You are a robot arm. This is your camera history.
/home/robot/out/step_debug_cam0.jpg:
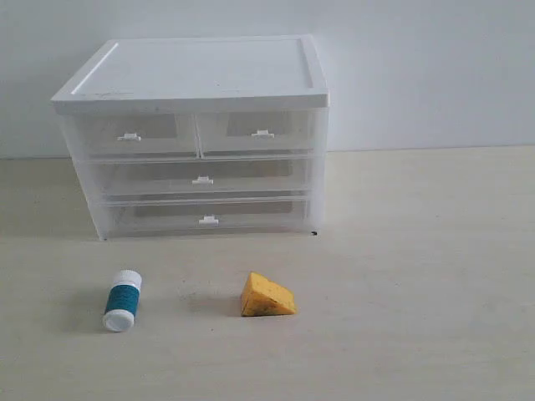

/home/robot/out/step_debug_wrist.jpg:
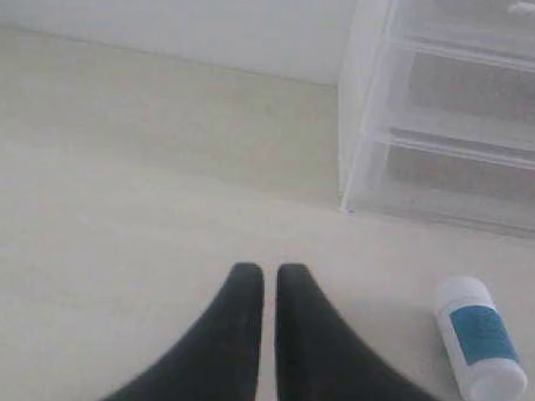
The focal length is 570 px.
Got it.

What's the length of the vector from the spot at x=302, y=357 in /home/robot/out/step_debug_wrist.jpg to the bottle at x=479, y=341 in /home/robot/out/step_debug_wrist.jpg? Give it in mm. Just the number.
281
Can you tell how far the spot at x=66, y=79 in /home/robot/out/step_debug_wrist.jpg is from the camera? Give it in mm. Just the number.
595
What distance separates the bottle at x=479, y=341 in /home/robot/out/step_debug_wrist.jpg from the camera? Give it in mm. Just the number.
328
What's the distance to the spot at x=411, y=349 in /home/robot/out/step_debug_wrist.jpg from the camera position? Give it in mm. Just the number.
364
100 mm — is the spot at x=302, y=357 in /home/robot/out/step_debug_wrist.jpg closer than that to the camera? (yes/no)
Yes.
